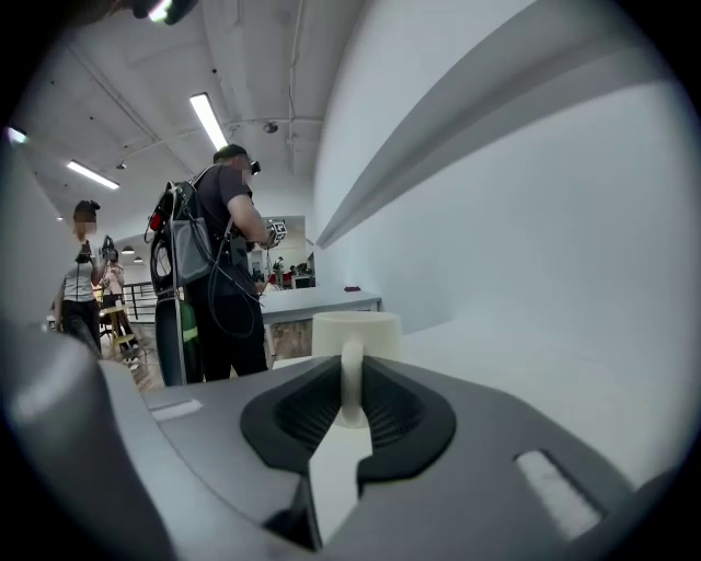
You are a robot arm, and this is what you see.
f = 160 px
Quick one: the point at (496, 342) nearer the lens than the point at (322, 264)? Write 1 for yes and 0 for no. 1
Along the viewing direction, how far away is the point at (277, 299)? A rough figure will do. 1.22 m
Could you estimate how far the point at (486, 252) is from the camera? A rough figure will do. 0.39 m
is the camera less than 2 m away from the point at (300, 214)
Write 1 for yes and 0 for no. 0
